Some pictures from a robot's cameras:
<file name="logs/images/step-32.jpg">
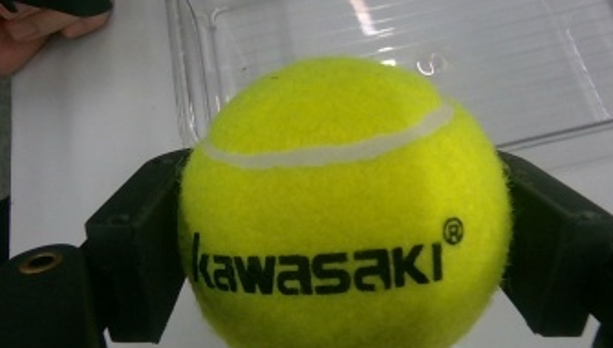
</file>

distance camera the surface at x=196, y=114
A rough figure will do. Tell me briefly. The surface at x=196, y=114 sits 0.25 m from the camera.
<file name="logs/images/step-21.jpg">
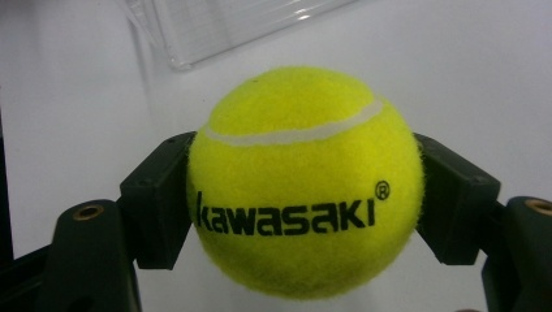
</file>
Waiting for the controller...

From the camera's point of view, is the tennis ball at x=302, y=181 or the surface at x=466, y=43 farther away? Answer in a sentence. Comparing the tennis ball at x=302, y=181 and the surface at x=466, y=43, the more distant object is the surface at x=466, y=43.
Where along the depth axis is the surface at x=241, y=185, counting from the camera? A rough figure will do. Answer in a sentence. Along the camera's viewing axis, the surface at x=241, y=185 is 0.07 m out.
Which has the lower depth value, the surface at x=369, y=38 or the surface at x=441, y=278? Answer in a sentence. The surface at x=369, y=38 and the surface at x=441, y=278 differ in depth, and the closer of them is the surface at x=441, y=278.
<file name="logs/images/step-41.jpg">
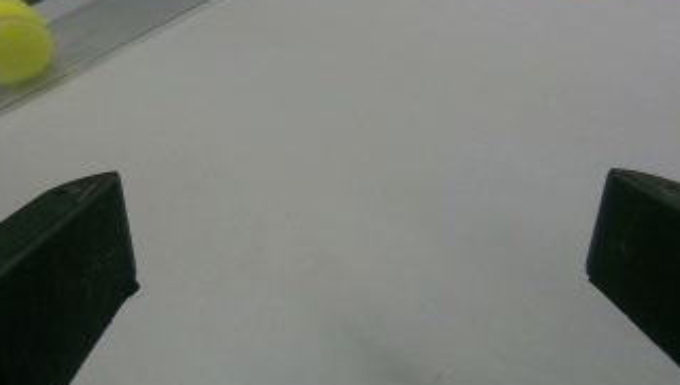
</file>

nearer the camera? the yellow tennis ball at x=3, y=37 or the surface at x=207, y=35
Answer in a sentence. Of the two, the yellow tennis ball at x=3, y=37 and the surface at x=207, y=35, the one nearest the camera is the yellow tennis ball at x=3, y=37.
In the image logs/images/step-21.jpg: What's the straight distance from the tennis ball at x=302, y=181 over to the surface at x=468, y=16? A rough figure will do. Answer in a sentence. The distance separating the tennis ball at x=302, y=181 and the surface at x=468, y=16 is roughly 0.21 m.
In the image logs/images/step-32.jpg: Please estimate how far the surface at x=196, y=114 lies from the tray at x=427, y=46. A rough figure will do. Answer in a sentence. The segment joining the surface at x=196, y=114 and the tray at x=427, y=46 has a length of 0.15 m.
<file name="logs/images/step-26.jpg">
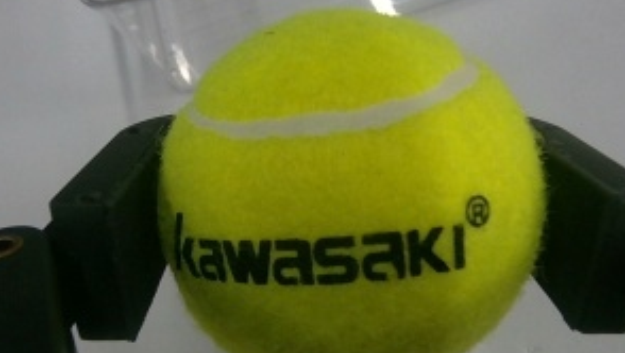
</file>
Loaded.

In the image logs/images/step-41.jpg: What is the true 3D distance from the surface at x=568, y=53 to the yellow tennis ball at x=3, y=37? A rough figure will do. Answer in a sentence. Measured point to point, the surface at x=568, y=53 and the yellow tennis ball at x=3, y=37 are 0.40 m apart.
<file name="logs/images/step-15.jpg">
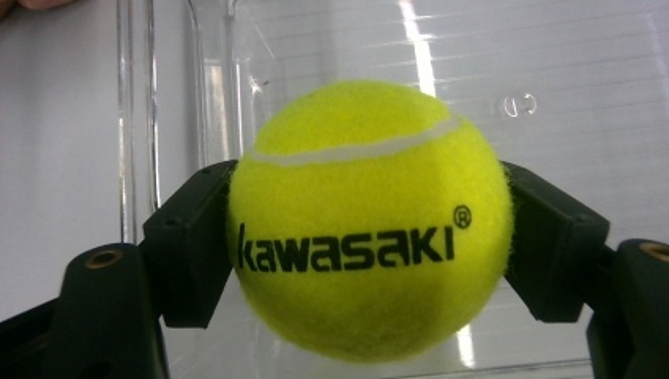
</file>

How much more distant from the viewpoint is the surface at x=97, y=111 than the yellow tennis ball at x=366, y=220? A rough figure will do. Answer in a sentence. Relative to the camera, the surface at x=97, y=111 is deeper than the yellow tennis ball at x=366, y=220 by 0.10 m.
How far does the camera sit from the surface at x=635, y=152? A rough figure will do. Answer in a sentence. The surface at x=635, y=152 appears at a camera distance of 0.15 m.
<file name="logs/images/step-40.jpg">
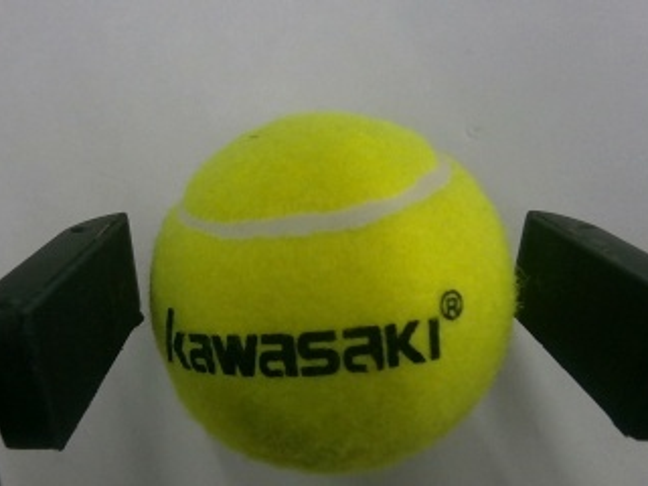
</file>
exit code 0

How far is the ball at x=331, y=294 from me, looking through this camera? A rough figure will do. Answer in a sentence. The ball at x=331, y=294 appears at a camera distance of 0.05 m.
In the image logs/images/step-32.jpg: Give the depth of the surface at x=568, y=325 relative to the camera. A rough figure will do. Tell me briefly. The surface at x=568, y=325 is at a depth of 0.08 m.
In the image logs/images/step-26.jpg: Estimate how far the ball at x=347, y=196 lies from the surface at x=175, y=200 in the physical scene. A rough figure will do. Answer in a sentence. The surface at x=175, y=200 and the ball at x=347, y=196 sit about 0.03 m from each other.
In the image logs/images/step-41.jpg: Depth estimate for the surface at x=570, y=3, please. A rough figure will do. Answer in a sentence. Relative to the camera, the surface at x=570, y=3 sits at a depth of 0.34 m.
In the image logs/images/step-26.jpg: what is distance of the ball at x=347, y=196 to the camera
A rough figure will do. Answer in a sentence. The ball at x=347, y=196 lies at roughly 0.07 m from the camera.
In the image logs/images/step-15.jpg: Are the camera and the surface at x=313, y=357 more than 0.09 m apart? yes
